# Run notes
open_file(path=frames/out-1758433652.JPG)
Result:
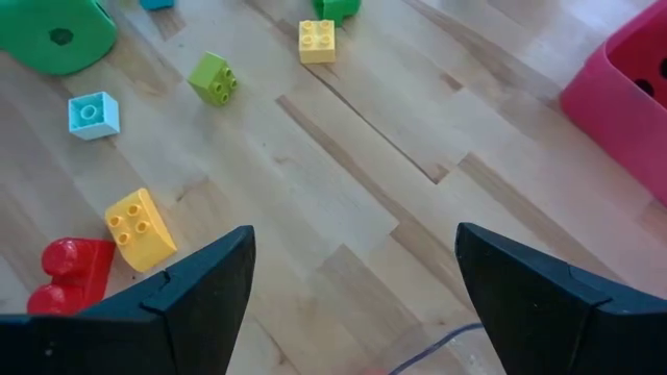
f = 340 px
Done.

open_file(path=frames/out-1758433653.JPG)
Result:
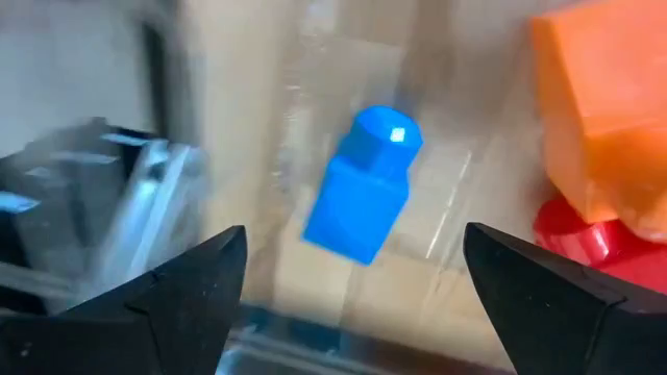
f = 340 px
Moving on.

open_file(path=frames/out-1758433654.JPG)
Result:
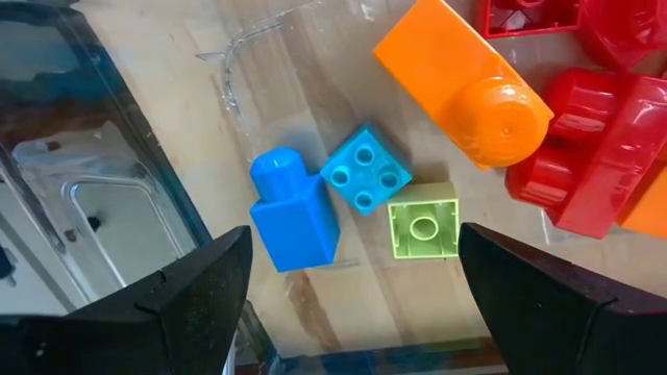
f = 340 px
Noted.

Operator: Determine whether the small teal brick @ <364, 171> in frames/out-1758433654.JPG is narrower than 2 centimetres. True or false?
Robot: false
